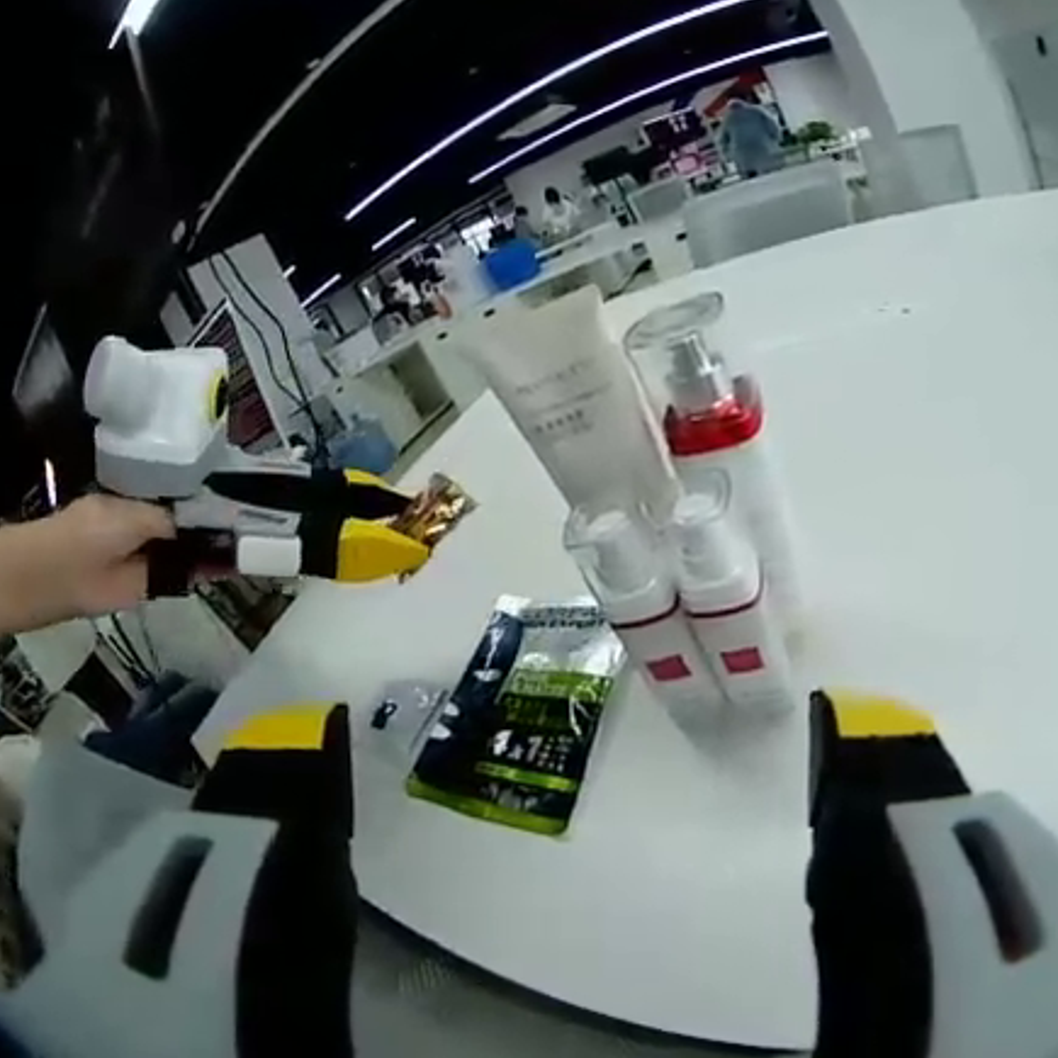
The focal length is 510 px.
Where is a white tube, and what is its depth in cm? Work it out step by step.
Pixel: (553, 366)
Endpoints: (526, 437), (638, 390)
Size in pixels = √((638 - 526)² + (437 - 390)²) = 121 px
Real size ≈ 5.0 cm
Depth = focal length · real size / size in pixels = 510 · 5.0 / 121 = 21.1 cm
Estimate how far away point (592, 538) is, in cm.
17.2
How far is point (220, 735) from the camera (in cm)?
37.3
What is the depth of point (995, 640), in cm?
16.2
